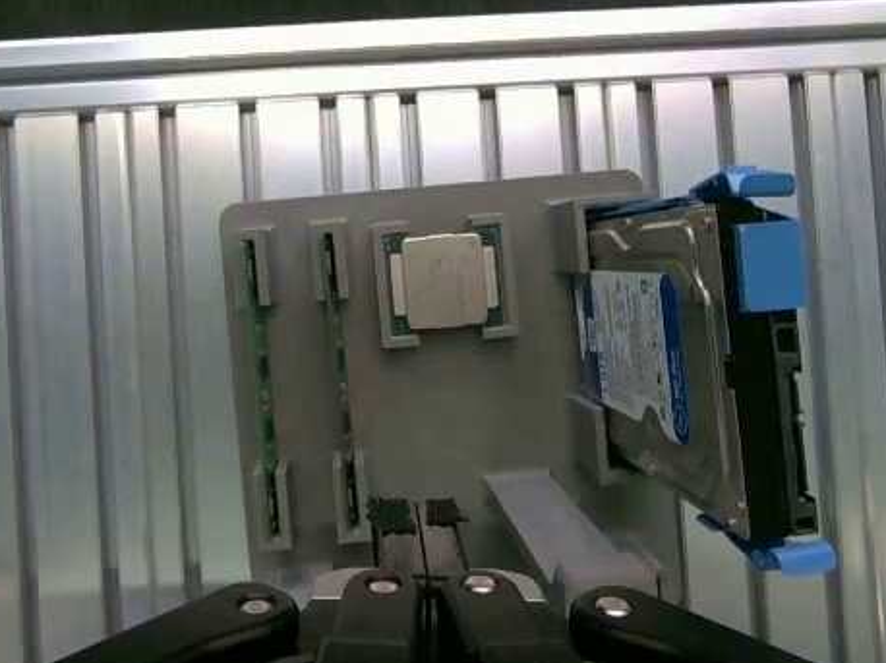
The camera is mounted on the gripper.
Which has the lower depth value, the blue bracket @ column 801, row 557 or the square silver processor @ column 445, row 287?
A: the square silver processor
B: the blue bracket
B
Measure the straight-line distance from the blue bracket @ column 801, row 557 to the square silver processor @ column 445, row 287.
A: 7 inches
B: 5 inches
A
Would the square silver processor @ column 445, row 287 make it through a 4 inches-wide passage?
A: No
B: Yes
B
